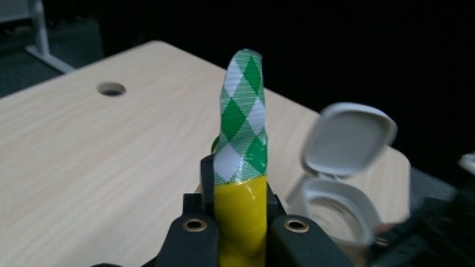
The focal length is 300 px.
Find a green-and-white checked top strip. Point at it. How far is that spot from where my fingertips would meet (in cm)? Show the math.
Where the fingertips would meet: pixel (226, 179), depth: about 11.4 cm
Green-and-white checked top strip: pixel (239, 162), depth: about 8.0 cm
Ahead = object depth - fingertip depth = 8.0 - 11.4 = -3.4 cm
Right of the fingertips: about 0.1 cm
Down from the fingertips: about -0.7 cm
Straight-line distance = sqrt(ahead^2 + right^2 + down^2) = sqrt((-3.4)^2 + 0.1^2 + (-0.7)^2) = 3.5 cm
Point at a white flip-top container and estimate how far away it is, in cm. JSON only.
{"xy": [354, 131], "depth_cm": 28.3}
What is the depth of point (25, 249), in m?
0.292
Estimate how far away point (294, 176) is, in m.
0.453
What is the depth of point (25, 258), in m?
0.286
